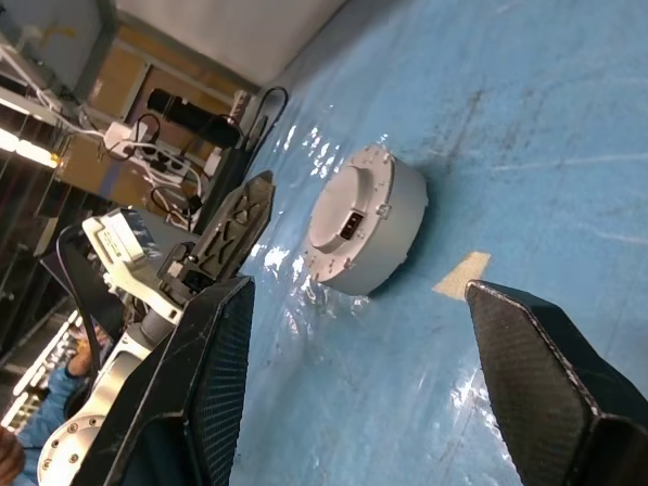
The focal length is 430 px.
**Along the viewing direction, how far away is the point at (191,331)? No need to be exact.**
It's 3 inches away.

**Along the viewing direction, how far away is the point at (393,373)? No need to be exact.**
It's 9 inches away.

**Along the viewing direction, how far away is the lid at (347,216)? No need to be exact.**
It's 9 inches away.

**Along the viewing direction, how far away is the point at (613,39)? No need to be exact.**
It's 7 inches away.

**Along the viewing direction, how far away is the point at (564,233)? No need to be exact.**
It's 7 inches away.

